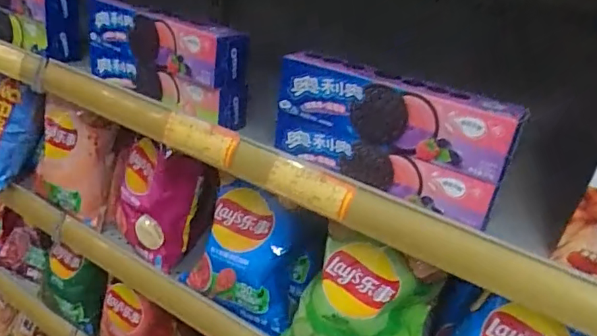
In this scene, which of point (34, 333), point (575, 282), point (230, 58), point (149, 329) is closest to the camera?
point (575, 282)

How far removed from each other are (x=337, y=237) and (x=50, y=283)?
0.611m

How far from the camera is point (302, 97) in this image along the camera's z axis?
46.5cm

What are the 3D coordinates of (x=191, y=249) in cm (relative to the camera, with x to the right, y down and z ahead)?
(-15.5, 11.8, 74.3)

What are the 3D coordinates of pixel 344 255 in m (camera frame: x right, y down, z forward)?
(0.049, 0.093, 0.540)

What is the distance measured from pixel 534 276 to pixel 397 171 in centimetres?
13.3

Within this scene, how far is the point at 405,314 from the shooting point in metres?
0.538

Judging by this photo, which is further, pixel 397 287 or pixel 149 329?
pixel 149 329

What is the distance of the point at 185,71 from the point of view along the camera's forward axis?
53.4cm

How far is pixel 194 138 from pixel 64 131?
294 millimetres

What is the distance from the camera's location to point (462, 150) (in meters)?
0.404

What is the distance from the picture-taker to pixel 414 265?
50.9cm

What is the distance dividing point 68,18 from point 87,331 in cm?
52.3

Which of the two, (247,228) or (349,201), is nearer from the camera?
(349,201)

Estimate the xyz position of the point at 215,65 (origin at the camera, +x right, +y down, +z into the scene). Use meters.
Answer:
(-0.081, -0.100, 0.500)

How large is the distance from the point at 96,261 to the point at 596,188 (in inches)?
25.09

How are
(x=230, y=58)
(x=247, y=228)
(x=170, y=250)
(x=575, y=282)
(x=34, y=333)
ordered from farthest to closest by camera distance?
(x=34, y=333)
(x=170, y=250)
(x=247, y=228)
(x=230, y=58)
(x=575, y=282)

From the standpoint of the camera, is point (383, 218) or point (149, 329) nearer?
point (383, 218)

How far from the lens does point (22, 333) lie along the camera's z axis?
112.7 centimetres

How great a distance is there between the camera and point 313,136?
1.560ft

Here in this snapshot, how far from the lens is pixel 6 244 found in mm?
1012

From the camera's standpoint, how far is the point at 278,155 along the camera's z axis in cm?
49.7

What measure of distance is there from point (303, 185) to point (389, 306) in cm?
15.7
